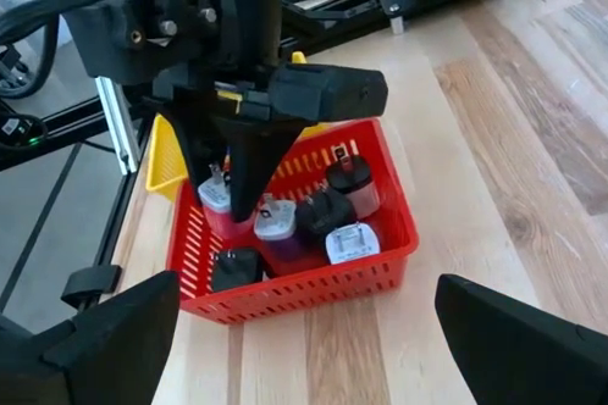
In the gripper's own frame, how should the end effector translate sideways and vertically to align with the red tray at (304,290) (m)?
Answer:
Right: 0.007 m / down: 0.064 m.
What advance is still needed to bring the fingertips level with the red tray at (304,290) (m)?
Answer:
Around 0.108 m.
